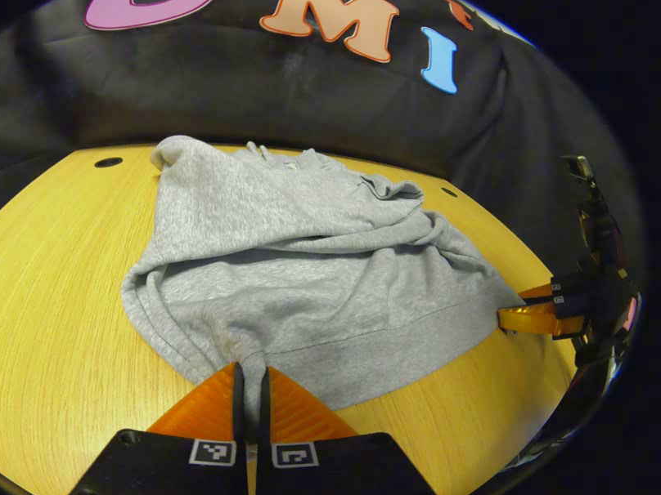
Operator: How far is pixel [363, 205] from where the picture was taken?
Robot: 33.5 centimeters
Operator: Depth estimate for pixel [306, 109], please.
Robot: 50.1 centimeters
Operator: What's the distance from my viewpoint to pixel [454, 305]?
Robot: 24.0 centimeters
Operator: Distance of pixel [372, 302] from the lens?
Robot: 20.0 centimeters
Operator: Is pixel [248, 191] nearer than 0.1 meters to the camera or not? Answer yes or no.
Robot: no
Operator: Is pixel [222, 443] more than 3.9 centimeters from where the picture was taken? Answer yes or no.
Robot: yes
